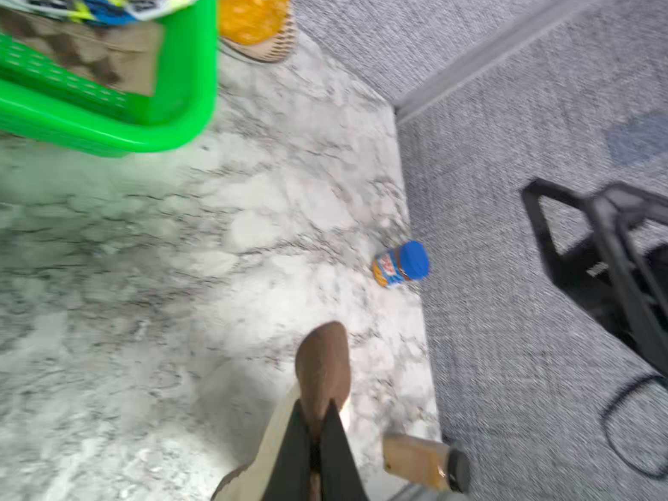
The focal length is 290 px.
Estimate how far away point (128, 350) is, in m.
0.234
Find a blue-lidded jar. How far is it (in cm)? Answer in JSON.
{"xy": [400, 264], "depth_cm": 44.3}
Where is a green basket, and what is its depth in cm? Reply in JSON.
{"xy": [81, 122], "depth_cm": 16.4}
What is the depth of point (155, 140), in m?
0.191
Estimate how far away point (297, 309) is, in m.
0.361
